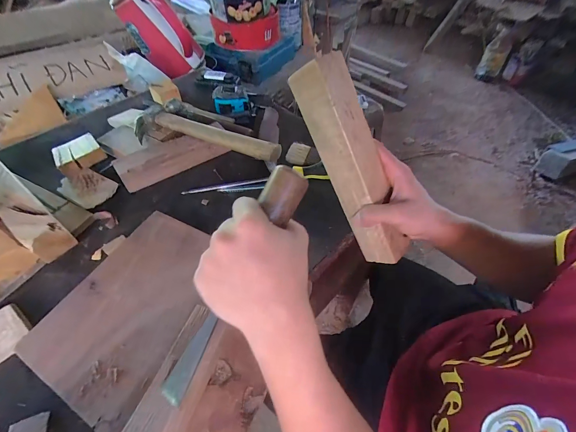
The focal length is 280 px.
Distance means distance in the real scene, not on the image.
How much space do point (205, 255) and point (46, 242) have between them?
27.8cm

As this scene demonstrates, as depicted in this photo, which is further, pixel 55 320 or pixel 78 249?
pixel 78 249

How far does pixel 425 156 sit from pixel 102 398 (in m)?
1.871

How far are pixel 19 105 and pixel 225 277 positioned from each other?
2.418ft

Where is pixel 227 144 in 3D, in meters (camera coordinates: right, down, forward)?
(-0.098, -0.116, 0.458)

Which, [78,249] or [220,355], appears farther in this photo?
[78,249]

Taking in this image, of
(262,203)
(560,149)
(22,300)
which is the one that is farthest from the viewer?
(560,149)

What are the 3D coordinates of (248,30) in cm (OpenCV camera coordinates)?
(-11.0, -51.4, 78.6)

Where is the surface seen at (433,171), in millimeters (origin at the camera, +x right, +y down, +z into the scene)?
(852, -261, 1663)

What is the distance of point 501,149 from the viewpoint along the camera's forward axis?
1.936 m

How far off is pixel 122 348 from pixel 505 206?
1.801 m

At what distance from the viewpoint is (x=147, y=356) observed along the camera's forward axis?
0.299m

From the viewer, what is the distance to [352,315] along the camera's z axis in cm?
105.1

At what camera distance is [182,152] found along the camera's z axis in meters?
0.476

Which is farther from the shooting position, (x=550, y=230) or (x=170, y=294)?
(x=550, y=230)

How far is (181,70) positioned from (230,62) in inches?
6.03

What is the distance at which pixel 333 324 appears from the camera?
3.424 ft

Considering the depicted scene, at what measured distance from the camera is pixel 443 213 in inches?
12.95

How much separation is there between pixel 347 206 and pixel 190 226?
21.7cm

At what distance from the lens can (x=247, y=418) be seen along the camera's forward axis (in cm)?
26.6

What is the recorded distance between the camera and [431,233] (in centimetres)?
32.6

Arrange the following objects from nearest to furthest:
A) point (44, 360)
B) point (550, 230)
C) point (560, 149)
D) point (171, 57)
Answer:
1. point (44, 360)
2. point (171, 57)
3. point (550, 230)
4. point (560, 149)

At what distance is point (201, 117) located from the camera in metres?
0.553
